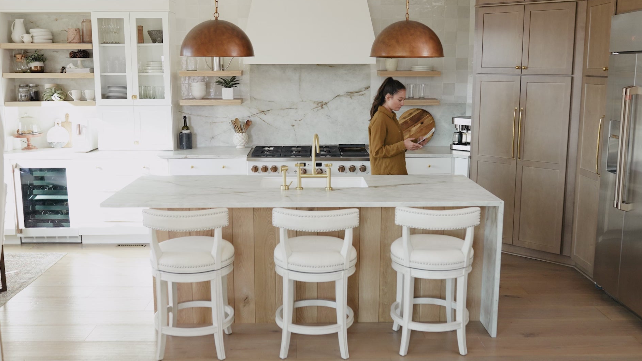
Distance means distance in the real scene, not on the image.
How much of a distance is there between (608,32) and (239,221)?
2.97m

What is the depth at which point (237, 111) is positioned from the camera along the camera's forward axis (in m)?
5.92

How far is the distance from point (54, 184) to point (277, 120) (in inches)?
89.6

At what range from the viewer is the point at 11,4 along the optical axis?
5150mm

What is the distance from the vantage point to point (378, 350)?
326 centimetres

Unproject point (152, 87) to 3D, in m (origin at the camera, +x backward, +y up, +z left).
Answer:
(-5.44, 0.91, 1.66)

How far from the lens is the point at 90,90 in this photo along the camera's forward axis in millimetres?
5581

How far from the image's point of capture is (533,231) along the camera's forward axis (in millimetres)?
4828

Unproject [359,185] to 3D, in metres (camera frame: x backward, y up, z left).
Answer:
(-3.91, -0.03, -0.27)

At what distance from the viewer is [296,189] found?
3.62 meters

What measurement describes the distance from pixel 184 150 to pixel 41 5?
187 cm

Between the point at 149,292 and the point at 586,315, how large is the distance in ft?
10.2

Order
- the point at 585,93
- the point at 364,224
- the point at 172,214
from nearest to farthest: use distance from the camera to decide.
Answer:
the point at 172,214, the point at 364,224, the point at 585,93

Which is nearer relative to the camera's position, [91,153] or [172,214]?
[172,214]

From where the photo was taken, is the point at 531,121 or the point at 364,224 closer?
the point at 364,224

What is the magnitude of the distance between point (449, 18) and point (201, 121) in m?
2.81

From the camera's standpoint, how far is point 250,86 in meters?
5.84

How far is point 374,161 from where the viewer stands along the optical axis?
431 centimetres

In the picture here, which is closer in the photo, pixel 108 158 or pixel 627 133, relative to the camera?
pixel 627 133

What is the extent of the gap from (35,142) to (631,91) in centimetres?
544

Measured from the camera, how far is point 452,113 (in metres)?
5.92

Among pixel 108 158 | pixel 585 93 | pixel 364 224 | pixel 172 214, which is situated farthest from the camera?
pixel 108 158

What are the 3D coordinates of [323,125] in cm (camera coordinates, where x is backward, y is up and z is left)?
(-596, 59, -2)
